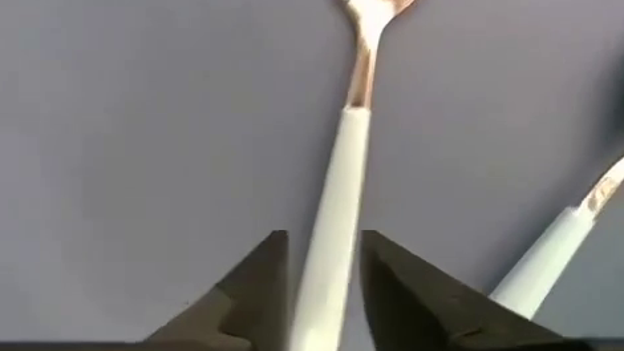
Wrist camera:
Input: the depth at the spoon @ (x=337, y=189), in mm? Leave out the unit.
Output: 131
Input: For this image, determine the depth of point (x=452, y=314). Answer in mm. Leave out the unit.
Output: 66
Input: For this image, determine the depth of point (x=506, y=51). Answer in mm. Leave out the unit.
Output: 129
